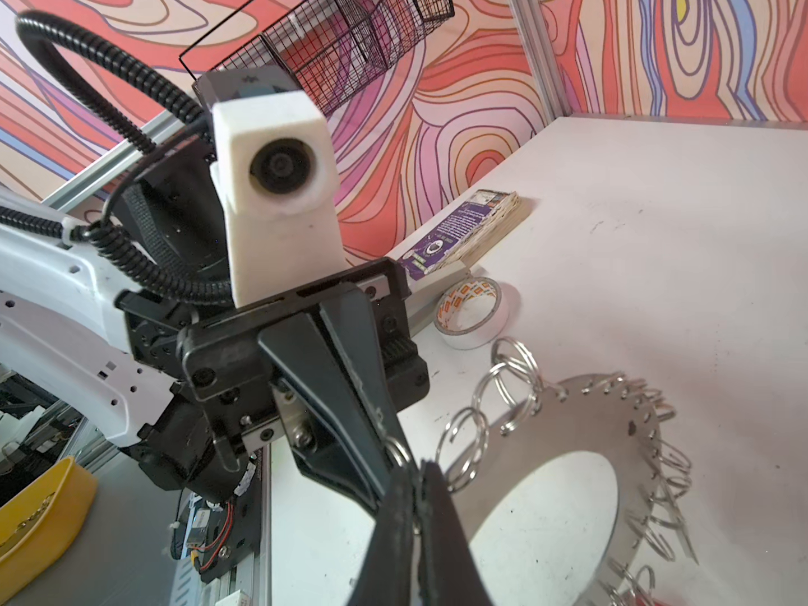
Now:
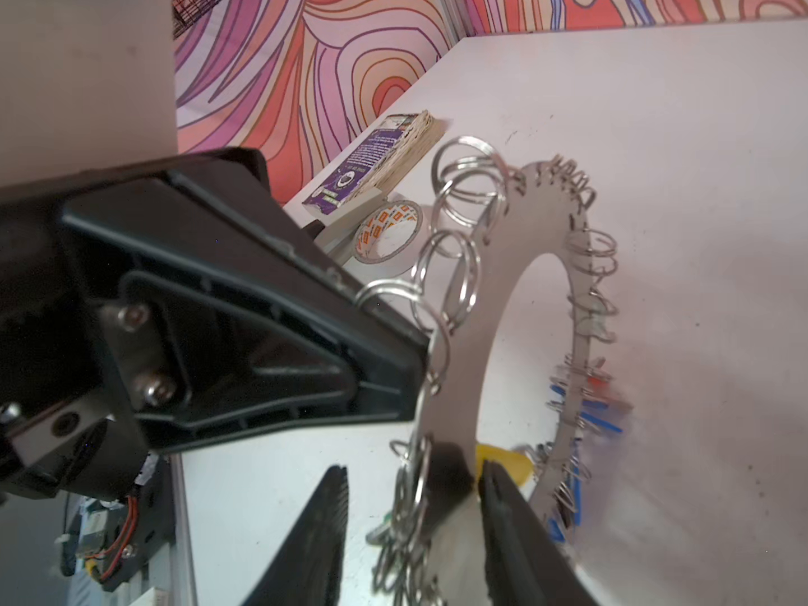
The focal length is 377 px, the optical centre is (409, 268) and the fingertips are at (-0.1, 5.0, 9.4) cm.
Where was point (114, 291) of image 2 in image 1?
[278, 383]
